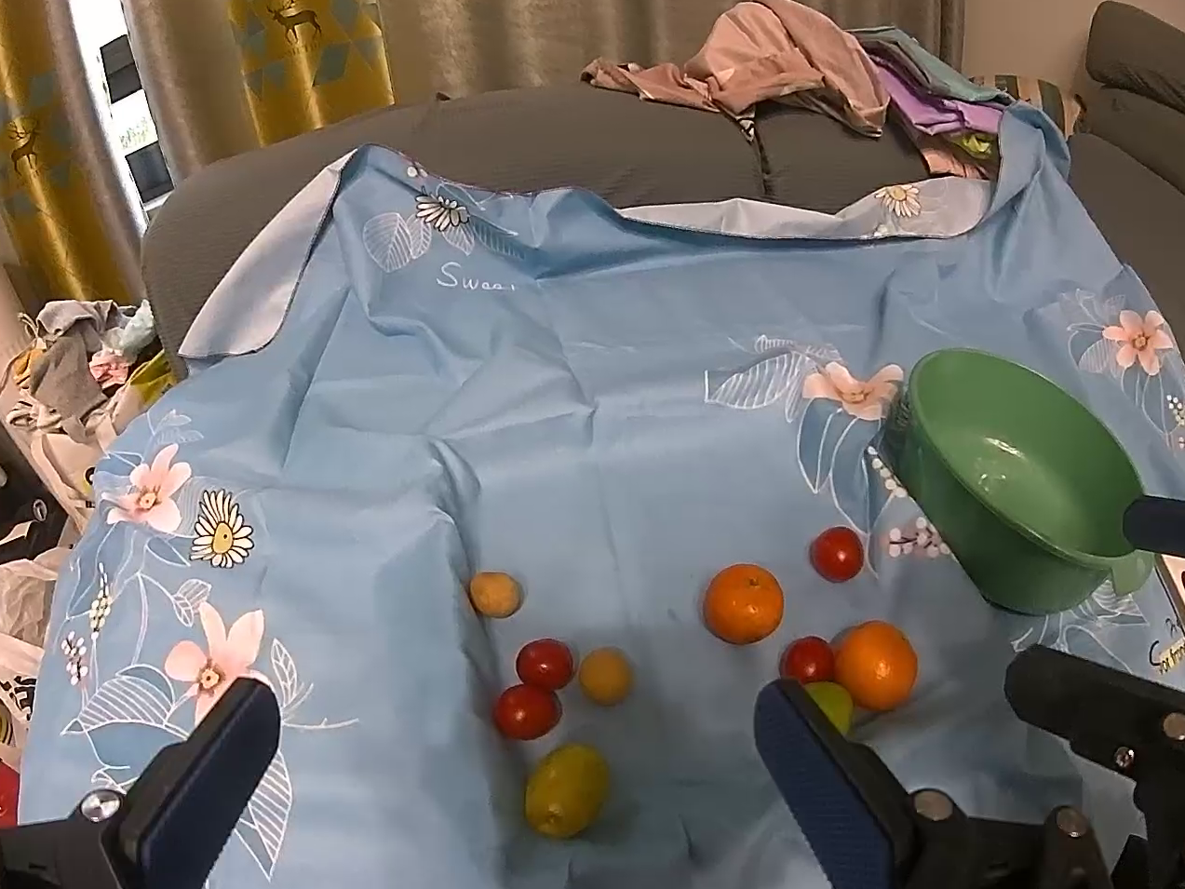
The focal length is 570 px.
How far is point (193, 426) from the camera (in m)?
0.457
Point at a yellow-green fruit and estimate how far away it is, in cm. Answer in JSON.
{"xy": [571, 780], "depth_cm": 22.0}
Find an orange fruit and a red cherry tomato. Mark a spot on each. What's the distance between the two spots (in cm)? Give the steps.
Orange fruit: pixel (742, 603), depth ≈ 26.9 cm
Red cherry tomato: pixel (524, 712), depth ≈ 25.4 cm
Difference in the image plane ≈ 11.8 cm
Depth difference = 26.9 − 25.4 = 1.5 cm
Distance = √(difference in the image plane² + depth difference²) = √(11.8² + 1.5²) = 11.9 cm
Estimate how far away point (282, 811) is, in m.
0.242
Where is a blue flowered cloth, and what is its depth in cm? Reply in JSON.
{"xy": [602, 406], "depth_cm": 38.2}
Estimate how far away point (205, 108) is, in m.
0.654
